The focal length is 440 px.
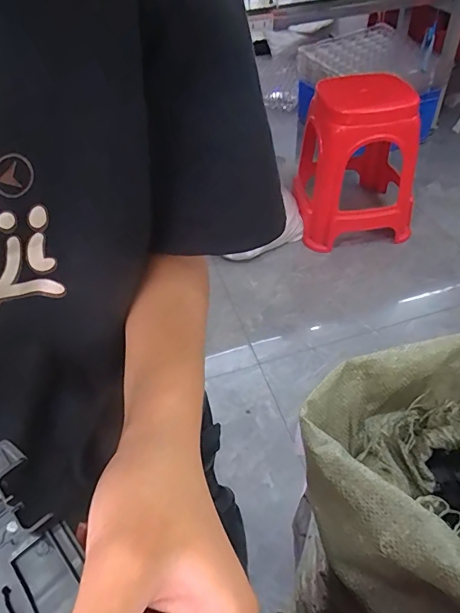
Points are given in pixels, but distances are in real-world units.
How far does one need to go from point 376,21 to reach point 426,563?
7.161 ft

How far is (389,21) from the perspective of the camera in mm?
1830

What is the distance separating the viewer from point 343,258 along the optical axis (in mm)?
1467

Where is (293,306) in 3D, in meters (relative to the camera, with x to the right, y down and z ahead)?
(0.192, -0.001, 1.320)

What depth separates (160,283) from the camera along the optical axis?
29.1 centimetres

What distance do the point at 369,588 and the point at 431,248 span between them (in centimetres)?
138.7

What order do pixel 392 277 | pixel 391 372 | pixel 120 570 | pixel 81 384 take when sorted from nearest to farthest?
pixel 120 570, pixel 81 384, pixel 391 372, pixel 392 277

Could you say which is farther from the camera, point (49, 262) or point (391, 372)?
point (391, 372)

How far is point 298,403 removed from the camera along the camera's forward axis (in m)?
1.092

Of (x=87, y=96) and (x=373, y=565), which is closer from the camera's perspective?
(x=87, y=96)

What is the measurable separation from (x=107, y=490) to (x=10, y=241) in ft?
0.463

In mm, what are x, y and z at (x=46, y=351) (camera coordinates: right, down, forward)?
(-126, 31, 300)

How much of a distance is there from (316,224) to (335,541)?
1180mm

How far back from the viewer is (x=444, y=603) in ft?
1.283

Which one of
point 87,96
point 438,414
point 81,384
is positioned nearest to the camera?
point 87,96

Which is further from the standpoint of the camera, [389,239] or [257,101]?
[389,239]

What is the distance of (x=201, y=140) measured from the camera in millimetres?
242

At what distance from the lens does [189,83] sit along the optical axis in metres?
0.222

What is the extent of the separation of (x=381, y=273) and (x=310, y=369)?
1.607 feet

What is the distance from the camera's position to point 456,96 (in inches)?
95.31

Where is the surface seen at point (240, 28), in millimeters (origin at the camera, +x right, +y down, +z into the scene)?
(5, -134, 211)

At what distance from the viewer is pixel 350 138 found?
49.21 inches

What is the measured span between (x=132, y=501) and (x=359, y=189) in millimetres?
1691
